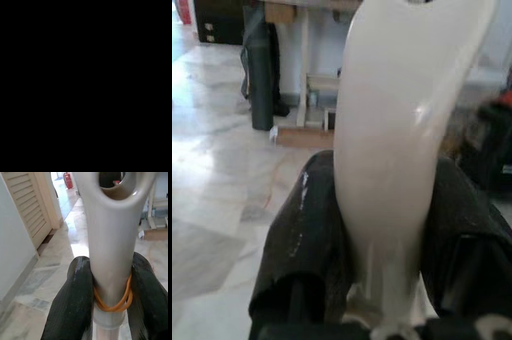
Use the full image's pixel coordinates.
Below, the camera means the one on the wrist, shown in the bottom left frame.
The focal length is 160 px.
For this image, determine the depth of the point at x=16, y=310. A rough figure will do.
110 centimeters
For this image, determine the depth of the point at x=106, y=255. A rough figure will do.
7 centimeters
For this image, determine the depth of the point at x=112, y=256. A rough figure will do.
7 centimeters
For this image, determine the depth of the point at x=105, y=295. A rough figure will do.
8 centimeters
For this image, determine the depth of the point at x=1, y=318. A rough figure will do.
107 centimeters
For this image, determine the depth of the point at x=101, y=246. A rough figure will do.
7 centimeters
